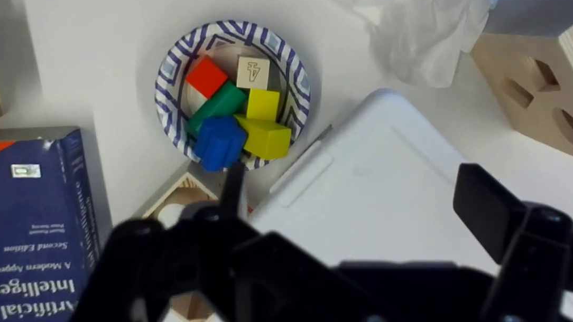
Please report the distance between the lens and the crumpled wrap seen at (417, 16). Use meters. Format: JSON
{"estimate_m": 0.39}
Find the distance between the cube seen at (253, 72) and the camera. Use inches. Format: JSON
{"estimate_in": 16}
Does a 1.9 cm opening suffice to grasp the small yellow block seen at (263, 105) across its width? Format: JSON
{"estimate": false}
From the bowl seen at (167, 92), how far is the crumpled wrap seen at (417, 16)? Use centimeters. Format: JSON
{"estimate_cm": 26}
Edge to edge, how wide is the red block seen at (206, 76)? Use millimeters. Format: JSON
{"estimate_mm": 34}
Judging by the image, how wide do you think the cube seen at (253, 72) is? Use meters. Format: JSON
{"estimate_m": 0.03}
